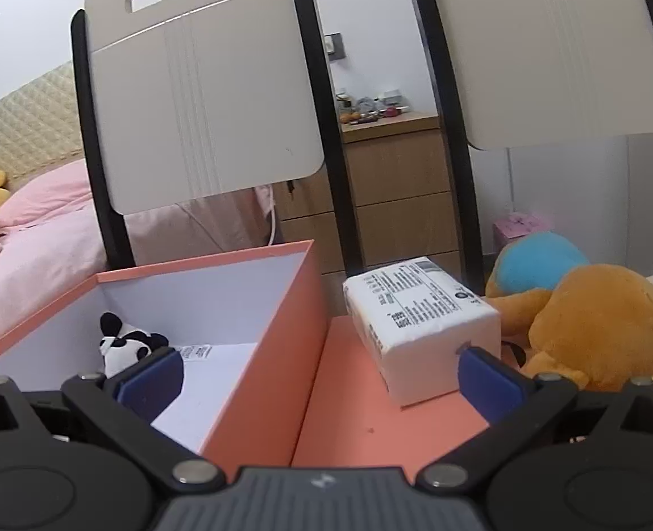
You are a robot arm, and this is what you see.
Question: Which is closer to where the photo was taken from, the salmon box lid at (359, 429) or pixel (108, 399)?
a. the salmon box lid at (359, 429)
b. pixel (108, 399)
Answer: b

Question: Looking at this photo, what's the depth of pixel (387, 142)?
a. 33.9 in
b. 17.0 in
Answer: a

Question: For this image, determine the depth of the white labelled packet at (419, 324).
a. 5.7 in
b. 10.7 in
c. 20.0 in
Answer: b

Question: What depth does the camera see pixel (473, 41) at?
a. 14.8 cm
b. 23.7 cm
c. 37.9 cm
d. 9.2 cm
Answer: c

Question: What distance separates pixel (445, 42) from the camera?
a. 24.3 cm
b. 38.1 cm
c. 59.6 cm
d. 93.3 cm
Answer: b

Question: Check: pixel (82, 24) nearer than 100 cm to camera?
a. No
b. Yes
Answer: b

